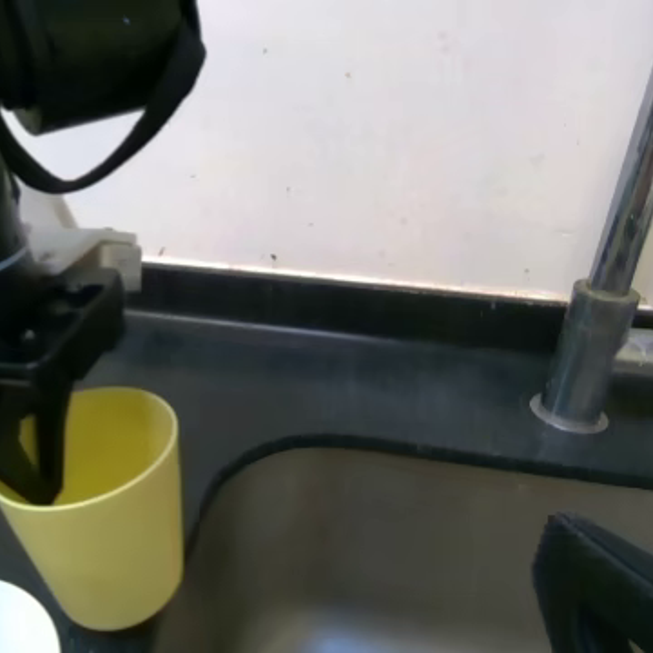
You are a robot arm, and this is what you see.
To wedge a folded napkin into the gap between the tap at (621, 254) and the cup at (113, 517), which side of the cup at (113, 517) should it go against, from the camera's view: right or left?
right

Would shifting the gripper slightly leftward, as seen by the camera, bring it nearer to the cup at (113, 517)?
yes

If they were exactly equal in size, which would fill less of the frame: the tap at (621, 254) or the cup at (113, 517)?
the tap

